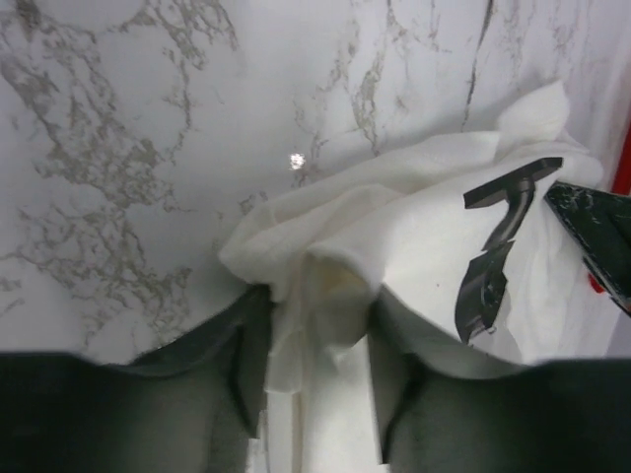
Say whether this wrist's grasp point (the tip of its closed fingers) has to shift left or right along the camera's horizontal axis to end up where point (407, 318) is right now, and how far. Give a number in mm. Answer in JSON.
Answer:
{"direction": "right", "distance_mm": 24}

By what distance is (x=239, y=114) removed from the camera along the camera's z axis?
127mm

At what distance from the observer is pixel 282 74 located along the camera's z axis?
0.433ft

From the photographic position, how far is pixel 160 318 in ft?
0.424

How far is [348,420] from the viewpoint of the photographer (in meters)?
0.145

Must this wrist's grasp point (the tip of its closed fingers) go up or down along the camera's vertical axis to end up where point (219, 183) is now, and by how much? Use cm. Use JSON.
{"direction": "up", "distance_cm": 3.7}

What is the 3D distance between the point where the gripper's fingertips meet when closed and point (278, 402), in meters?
0.056

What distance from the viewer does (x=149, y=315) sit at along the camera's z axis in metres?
0.127

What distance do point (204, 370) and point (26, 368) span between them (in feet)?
0.114

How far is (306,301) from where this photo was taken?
0.127m

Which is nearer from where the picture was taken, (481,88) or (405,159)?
(405,159)

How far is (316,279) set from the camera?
124 millimetres

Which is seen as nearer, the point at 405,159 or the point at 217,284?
the point at 217,284

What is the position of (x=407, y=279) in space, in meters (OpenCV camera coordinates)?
(0.034, 0.016, 0.151)

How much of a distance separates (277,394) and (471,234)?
0.360 ft

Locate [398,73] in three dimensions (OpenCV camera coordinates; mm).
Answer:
(33, -71, 165)

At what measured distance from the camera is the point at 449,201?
154 millimetres

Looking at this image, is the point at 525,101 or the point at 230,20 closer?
the point at 230,20

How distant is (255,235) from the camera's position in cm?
13.6

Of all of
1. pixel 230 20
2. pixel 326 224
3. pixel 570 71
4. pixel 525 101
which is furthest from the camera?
pixel 570 71

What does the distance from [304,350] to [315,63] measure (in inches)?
4.01

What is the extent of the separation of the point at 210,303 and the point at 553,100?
229 millimetres

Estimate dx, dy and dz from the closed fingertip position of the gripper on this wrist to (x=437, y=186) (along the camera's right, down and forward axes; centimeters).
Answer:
(4.9, -4.0, 0.9)

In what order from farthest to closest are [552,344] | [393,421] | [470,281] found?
[552,344] → [470,281] → [393,421]

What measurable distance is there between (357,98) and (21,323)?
135mm

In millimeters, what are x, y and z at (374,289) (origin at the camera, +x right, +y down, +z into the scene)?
(17, 16, 125)

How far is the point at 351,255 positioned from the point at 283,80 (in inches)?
2.56
